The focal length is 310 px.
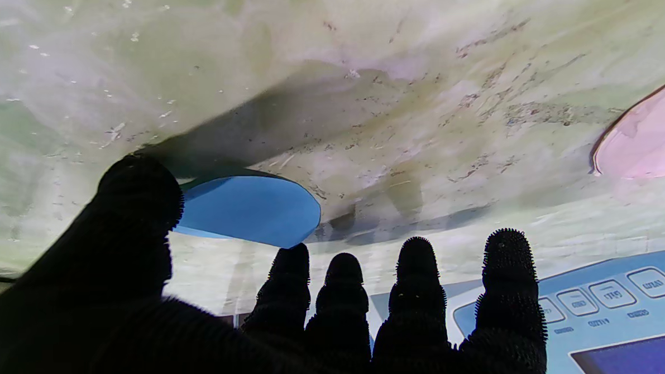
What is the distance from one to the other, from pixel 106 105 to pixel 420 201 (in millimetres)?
113

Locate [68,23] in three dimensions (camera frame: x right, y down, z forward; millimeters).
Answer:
(-54, -33, 62)

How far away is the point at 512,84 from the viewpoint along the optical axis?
3.09 inches

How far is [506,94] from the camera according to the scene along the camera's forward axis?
3.21 inches

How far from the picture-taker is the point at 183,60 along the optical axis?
7.0 centimetres

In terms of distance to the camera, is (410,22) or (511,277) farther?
(511,277)

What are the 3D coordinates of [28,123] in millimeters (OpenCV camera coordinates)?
(-84, -17, 84)

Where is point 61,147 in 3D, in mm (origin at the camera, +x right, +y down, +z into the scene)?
(-83, -12, 93)

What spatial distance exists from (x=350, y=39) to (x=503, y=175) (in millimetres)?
84

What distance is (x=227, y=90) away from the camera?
0.253 feet

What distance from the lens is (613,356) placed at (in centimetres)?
29.5

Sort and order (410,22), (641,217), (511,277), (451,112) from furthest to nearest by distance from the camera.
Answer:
(641,217) → (511,277) → (451,112) → (410,22)

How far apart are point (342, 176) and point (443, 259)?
0.418 feet

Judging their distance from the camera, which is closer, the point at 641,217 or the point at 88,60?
the point at 88,60

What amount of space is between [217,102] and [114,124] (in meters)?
0.032

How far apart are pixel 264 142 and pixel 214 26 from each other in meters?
0.037

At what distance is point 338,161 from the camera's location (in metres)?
0.104

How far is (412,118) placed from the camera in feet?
0.289

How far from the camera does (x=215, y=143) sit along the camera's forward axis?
9.5 cm

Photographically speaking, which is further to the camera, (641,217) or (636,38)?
(641,217)

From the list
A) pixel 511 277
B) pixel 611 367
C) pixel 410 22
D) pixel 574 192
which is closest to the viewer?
pixel 410 22

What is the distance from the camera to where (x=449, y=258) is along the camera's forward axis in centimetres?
20.1
